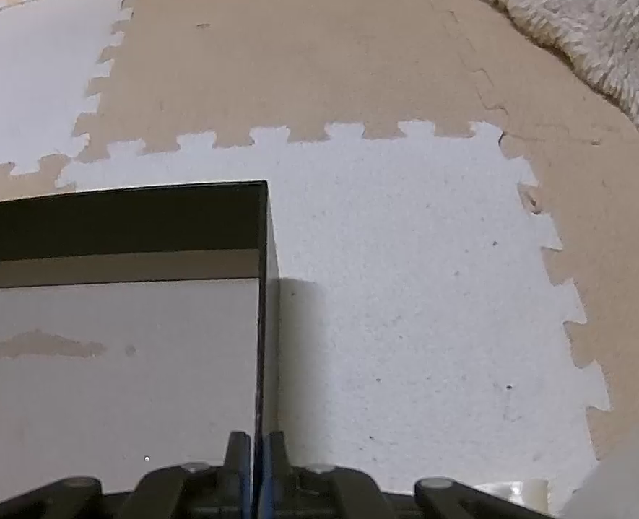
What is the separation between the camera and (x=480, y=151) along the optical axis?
33.0 centimetres

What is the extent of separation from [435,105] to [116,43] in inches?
10.72

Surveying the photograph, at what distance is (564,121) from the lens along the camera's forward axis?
0.352 metres

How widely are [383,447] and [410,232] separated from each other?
0.390 feet

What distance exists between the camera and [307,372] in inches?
9.58

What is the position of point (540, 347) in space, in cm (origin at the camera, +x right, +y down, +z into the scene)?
(11.1, 4.2, 25.0)

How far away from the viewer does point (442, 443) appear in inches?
8.77

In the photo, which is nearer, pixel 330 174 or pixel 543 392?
pixel 543 392

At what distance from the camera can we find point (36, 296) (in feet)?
0.857

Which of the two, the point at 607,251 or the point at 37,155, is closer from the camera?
the point at 607,251

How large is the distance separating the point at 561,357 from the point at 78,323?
245 millimetres

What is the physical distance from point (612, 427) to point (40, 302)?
30.1 cm

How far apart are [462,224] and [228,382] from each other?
15.5 centimetres

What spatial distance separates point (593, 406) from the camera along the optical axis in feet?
0.760

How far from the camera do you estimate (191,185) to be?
0.217 metres

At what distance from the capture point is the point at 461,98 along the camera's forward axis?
1.188ft

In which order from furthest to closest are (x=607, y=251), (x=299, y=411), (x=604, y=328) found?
(x=607, y=251), (x=604, y=328), (x=299, y=411)

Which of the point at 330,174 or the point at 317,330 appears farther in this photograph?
the point at 330,174

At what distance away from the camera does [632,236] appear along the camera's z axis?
29.4cm

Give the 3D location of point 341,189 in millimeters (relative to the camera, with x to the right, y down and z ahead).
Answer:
(13, -40, 308)

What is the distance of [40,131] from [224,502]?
35.3cm

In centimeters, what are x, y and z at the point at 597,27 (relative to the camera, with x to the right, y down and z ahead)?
(21.2, -17.7, 34.0)

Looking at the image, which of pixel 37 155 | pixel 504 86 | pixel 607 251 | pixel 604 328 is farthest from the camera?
pixel 504 86
